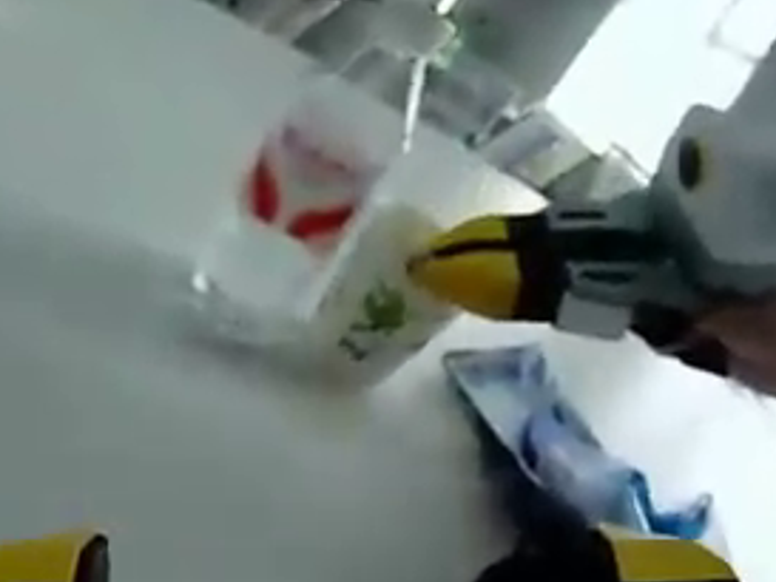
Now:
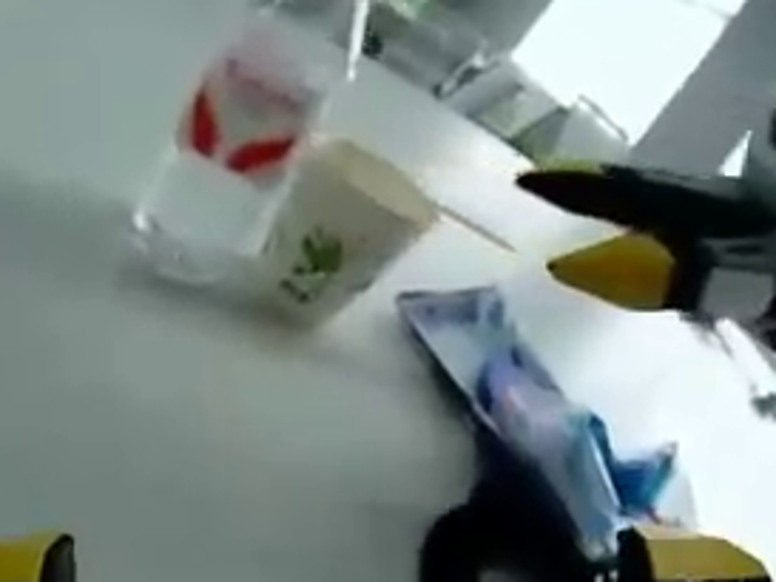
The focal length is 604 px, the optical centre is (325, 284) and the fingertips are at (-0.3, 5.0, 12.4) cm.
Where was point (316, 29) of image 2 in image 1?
[371, 97]
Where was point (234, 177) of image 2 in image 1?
[294, 243]
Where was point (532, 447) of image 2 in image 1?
[575, 499]
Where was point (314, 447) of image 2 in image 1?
[368, 503]
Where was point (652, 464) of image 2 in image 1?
[687, 515]
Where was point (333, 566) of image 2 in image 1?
out of view
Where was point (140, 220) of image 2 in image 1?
[199, 282]
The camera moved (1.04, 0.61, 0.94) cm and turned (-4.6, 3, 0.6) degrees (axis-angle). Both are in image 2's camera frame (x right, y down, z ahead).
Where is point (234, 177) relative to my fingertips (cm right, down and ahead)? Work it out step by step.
In image 1: (294, 243)
Lens distortion: small
With the camera's turn undone = (294, 243) rotated by (4.6, -3, -0.6) degrees = (261, 194)
Shift in x = 261 - 234 = 27 px
Pixels from centre = 261 - 325 = -64 px
Depth = (focal length × move right - pixels from centre × move ahead) / shift = (604 × 1.04 - (-64) × 0.94) / 27 = (628.16 - (-60.16)) / 27 = 688.32 / 27 = 25.5 cm
Right of the camera = (x - centre x) × depth / focal length = (234 - 325) × 25.5 / 604 = -3.8 cm
Down from the camera = (y - centre y) × depth / focal length = (177 - 284) × 25.5 / 604 = -4.5 cm
Offset = (right, down, depth) - fingertips = (-3.8, -4.5, 25.5) - (-0.3, 5.0, 12.4) = (-3.5, -9.5, 13.1) cm
Is that point where the fingertips would close? no
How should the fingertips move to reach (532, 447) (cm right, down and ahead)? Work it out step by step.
In image 1: (575, 499)
Lens distortion: too large to triangulate
Depth ≈ 25.5 cm
Right of the camera ≈ 9.4 cm
Down from the camera ≈ 7.4 cm
Offset = (right, down, depth) - fingertips = (9.4, 7.4, 25.5) - (-0.3, 5.0, 12.4) = (9.7, 2.4, 13.1) cm
Is that point where the fingertips would close? no
